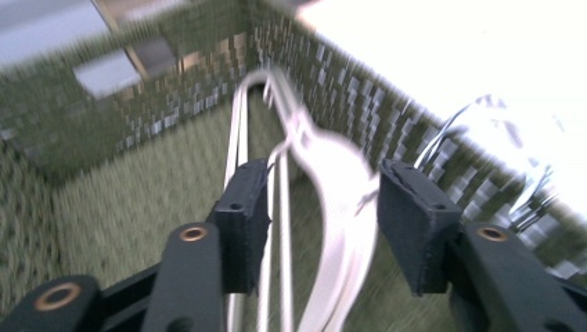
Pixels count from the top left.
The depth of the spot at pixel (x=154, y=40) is 27.0 cm.
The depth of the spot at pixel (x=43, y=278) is 22.0 cm.
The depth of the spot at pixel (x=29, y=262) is 21.4 cm.
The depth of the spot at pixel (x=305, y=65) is 25.0 cm.
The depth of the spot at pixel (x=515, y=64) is 34.8 cm.
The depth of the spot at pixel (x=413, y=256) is 7.9 cm.
